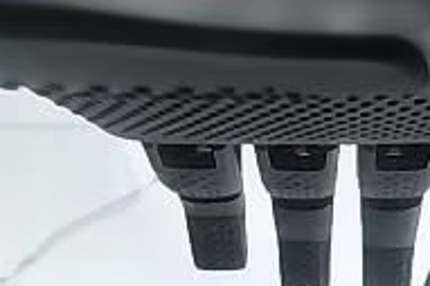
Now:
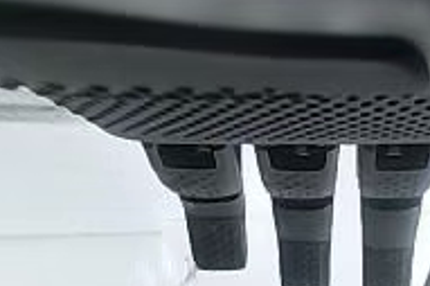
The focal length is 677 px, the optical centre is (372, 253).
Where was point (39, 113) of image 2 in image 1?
out of view
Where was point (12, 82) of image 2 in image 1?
on the gripper
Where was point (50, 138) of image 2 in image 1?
hidden
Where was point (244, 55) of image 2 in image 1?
on the gripper
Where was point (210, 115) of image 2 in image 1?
on the gripper
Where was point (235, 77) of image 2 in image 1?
on the gripper
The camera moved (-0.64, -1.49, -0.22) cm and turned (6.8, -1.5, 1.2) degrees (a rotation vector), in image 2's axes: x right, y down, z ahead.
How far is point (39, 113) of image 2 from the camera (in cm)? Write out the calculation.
In image 1: out of view, so can't triangulate
Depth ≈ 53.3 cm
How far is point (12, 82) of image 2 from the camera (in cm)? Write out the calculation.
In image 1: it moves with the camera, so can't triangulate
Depth ≈ 7.8 cm
